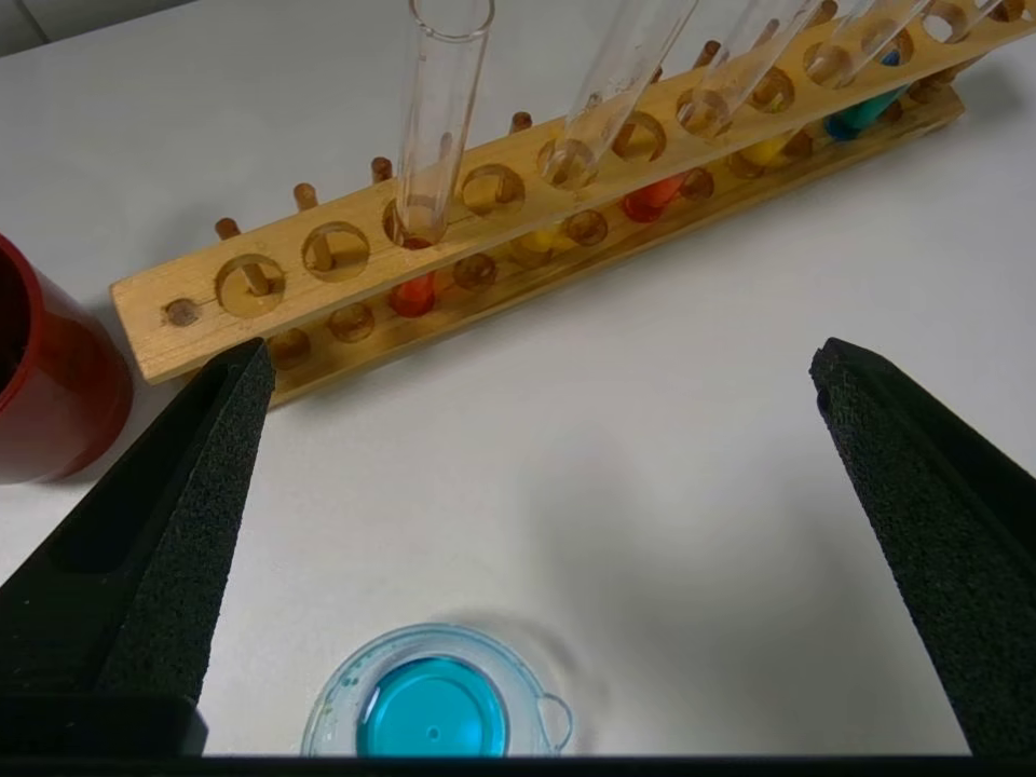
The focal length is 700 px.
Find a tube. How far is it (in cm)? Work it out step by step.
Position in the image: (617, 55)
Edge pixels: (588, 70), (637, 100)
Size in pixels = sqrt((637 - 588)^2 + (100 - 70)^2) = 57 px
Physical size: about 1.7 cm
Depth = focal length * physical size / size in pixels = 700 * 1.7 / 57 = 20.9 cm
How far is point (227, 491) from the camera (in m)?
0.10
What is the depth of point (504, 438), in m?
0.31
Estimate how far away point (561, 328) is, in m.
0.33
